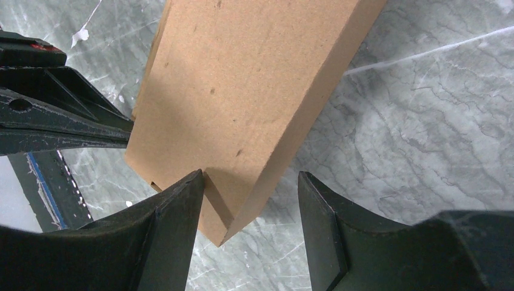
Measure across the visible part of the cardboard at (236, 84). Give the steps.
True size ≈ 9.8 cm
Edge pixels: (160, 38), (309, 128)
Apparent size = √((309 − 160)² + (128 − 38)²) = 174 px
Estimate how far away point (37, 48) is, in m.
0.175
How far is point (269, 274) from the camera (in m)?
0.203
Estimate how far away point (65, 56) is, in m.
0.194
